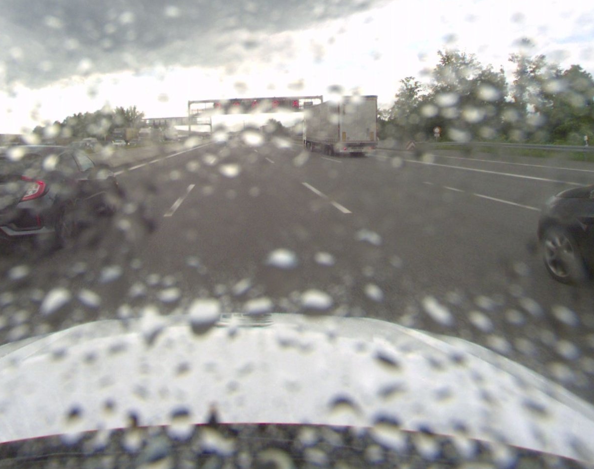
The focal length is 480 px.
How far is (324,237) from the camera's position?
7520 mm

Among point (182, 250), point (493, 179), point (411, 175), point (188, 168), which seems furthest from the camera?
point (188, 168)

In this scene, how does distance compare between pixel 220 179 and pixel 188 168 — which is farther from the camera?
pixel 188 168

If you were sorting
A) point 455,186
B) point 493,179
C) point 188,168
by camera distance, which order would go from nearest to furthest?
point 455,186 < point 493,179 < point 188,168

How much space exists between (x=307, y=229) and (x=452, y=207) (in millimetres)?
3766

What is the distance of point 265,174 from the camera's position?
18570 millimetres

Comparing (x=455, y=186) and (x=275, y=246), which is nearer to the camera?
(x=275, y=246)

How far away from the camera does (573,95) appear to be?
46.5 metres

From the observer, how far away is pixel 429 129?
70.3m

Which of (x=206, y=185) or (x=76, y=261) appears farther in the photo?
(x=206, y=185)

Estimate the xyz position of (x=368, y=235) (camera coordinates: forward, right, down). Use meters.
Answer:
(7.63, 1.02, -0.02)

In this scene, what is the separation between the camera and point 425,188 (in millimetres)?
14067

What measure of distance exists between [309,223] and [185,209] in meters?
2.83

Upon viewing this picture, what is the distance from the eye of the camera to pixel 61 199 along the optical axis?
618 centimetres

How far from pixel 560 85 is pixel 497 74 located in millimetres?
12646

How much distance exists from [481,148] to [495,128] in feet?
60.7

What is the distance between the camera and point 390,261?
621 cm

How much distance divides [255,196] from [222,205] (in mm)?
1724

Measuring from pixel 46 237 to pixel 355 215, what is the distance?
553cm

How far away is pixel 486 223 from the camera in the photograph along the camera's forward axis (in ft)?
28.2

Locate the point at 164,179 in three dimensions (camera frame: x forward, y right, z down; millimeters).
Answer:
(16839, -4821, -1902)

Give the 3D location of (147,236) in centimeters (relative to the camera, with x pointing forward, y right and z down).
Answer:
(725, -230, 5)

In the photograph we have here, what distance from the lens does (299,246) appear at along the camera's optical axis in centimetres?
684
